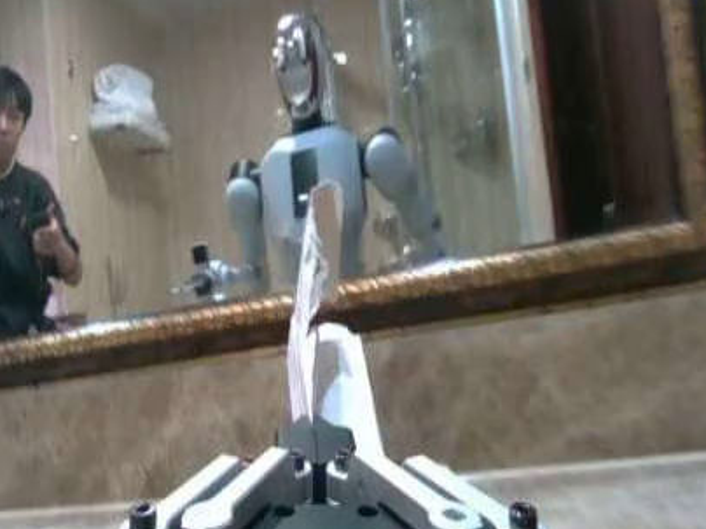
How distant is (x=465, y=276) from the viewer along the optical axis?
1.856 ft

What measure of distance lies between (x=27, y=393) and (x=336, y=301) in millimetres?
459

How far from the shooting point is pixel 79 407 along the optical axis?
0.711 meters

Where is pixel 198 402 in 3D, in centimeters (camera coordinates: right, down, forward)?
(-19.2, 12.9, 68.8)

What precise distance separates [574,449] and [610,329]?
9.1cm

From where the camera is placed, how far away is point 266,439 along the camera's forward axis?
67.5 cm

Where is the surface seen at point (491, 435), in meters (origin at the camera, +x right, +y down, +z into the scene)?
(0.131, 0.124, 0.568)

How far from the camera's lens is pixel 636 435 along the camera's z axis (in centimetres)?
55.3

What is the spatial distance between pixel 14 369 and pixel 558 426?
668 millimetres

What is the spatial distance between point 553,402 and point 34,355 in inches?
24.44

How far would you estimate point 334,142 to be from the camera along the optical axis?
1483mm

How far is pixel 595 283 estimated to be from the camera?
1.856ft

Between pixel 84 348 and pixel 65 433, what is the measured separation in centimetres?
9.6

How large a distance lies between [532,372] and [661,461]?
12.1cm

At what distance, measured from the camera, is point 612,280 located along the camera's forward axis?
22.20 inches

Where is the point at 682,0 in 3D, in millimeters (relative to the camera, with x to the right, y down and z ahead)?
(293, -178, 549)

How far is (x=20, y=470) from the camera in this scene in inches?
28.43

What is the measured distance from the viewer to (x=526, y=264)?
0.565 meters
